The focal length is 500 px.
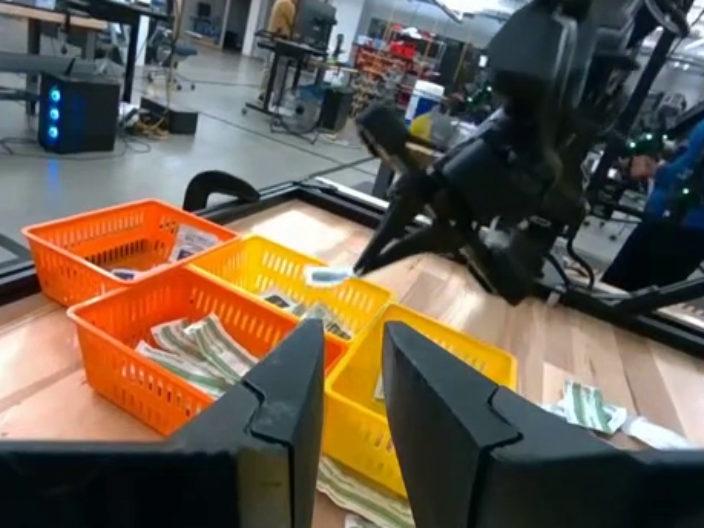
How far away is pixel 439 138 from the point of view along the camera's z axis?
57.96 inches

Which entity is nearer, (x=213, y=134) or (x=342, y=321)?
(x=342, y=321)

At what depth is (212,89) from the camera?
12.927 ft

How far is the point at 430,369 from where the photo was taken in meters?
0.082

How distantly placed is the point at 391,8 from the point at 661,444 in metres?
4.112

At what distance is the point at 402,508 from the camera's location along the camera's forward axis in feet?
0.982

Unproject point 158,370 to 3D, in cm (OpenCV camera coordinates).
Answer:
(-11.3, 6.2, 28.1)

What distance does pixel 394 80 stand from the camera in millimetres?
3910

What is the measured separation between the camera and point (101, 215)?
0.440 metres

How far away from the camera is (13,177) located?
221.4 centimetres

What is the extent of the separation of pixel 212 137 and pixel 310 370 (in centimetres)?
366.2

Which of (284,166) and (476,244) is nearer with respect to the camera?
(476,244)

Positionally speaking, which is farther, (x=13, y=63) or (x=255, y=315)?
(x=13, y=63)

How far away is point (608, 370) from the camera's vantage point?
53.7cm

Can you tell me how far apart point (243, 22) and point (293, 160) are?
1.675 metres

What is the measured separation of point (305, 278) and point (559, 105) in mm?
257

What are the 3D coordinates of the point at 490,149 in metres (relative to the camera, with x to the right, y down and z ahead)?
(0.092, -0.077, 0.343)
